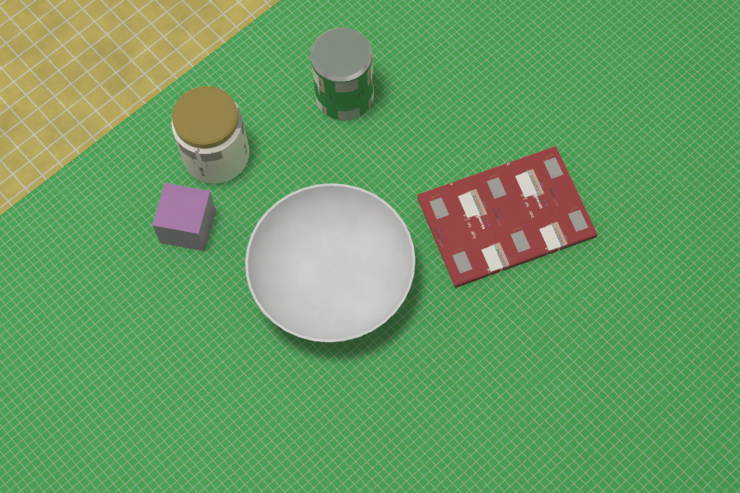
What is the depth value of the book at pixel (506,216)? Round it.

1.7 m

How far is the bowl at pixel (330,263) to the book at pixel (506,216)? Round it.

0.2 m

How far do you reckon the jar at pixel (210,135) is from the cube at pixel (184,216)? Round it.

0.1 m

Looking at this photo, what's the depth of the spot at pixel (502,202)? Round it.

1.7 m

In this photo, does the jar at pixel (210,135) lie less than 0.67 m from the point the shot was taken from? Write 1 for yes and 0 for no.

0

